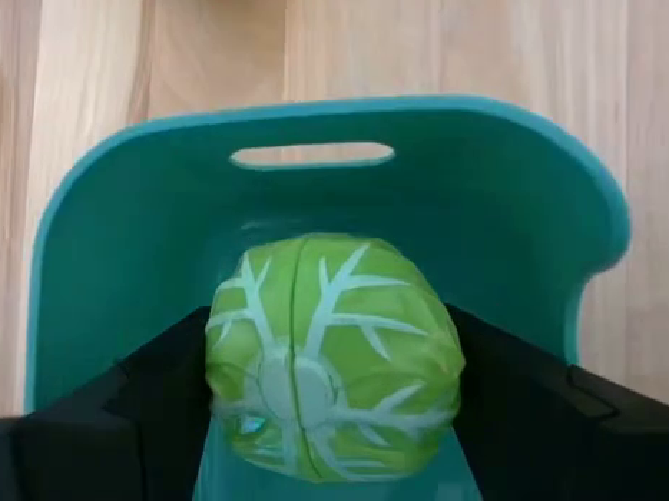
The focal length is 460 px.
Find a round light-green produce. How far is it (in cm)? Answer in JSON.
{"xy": [337, 362], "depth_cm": 7.3}
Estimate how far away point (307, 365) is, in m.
0.073
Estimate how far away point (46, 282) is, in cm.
9.0
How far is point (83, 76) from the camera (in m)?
0.162
